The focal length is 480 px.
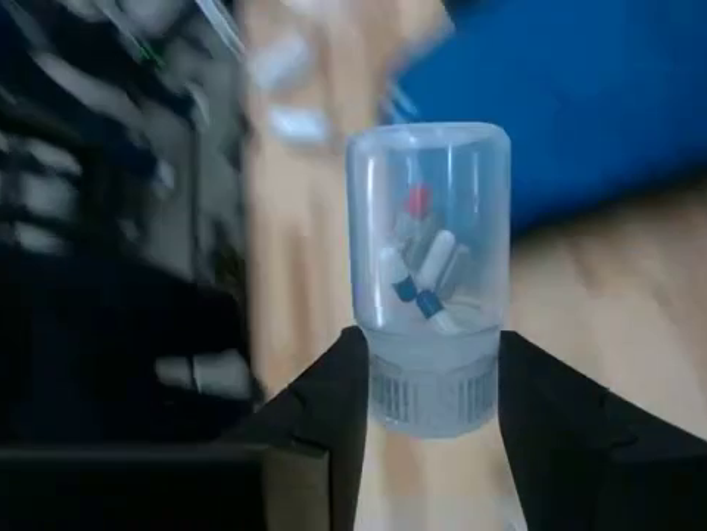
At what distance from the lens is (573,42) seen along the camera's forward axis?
0.829ft

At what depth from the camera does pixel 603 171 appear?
0.800 feet

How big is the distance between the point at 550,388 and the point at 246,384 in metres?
0.449

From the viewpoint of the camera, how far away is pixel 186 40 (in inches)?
30.94

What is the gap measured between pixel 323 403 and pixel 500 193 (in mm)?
54

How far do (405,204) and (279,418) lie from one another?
1.83 inches

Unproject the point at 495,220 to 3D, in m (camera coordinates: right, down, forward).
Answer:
(0.028, -0.009, 0.094)

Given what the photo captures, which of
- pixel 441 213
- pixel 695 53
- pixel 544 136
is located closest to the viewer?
pixel 441 213

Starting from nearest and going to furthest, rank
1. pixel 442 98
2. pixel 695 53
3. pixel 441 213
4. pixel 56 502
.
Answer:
pixel 56 502 → pixel 441 213 → pixel 695 53 → pixel 442 98

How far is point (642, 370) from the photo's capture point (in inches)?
10.00

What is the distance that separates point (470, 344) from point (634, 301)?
0.218 meters

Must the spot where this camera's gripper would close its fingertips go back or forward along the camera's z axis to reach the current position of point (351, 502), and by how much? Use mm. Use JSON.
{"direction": "back", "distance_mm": 24}

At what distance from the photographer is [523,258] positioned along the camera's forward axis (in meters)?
0.316

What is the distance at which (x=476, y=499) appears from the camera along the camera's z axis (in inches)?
11.99

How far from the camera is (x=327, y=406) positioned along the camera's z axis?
7.0 centimetres

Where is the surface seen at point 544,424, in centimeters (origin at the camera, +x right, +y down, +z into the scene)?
(3.1, 2.6, 7.5)

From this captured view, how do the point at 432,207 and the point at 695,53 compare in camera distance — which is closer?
the point at 432,207

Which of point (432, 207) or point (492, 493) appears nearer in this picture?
point (432, 207)

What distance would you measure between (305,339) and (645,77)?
330mm

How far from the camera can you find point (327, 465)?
63 millimetres

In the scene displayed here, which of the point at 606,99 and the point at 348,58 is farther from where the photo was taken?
the point at 348,58

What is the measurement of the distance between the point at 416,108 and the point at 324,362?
0.262 m

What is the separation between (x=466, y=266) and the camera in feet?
0.304

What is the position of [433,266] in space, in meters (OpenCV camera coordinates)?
(0.016, 0.000, 0.093)

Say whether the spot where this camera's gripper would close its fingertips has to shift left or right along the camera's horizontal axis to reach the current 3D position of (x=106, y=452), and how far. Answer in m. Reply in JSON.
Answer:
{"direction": "left", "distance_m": 0.036}

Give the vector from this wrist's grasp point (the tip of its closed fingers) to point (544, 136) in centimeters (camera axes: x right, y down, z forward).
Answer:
(8.9, -9.1, 15.3)

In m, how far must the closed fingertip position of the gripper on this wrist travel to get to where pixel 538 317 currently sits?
0.218
